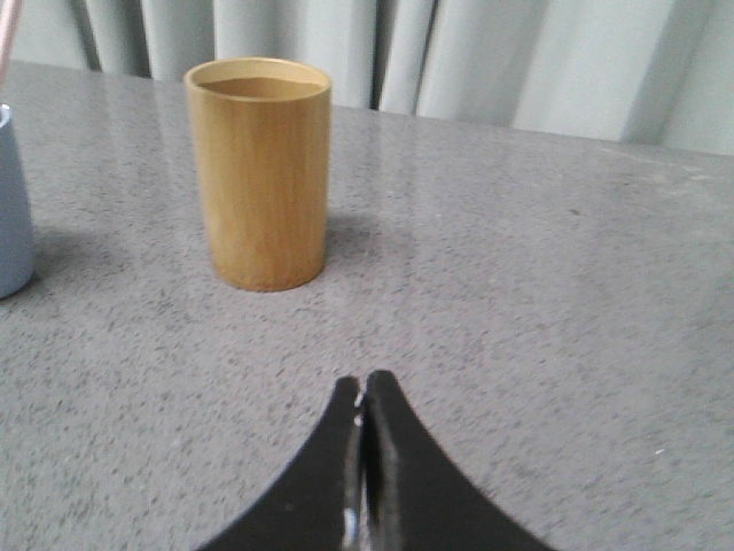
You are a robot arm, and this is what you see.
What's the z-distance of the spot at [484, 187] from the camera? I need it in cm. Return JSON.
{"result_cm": 51.7}

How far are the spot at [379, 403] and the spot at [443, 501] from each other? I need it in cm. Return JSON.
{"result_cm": 2.9}

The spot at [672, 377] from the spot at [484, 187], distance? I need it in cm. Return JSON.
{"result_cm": 24.1}

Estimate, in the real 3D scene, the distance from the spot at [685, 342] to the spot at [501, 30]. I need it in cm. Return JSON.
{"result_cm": 39.9}

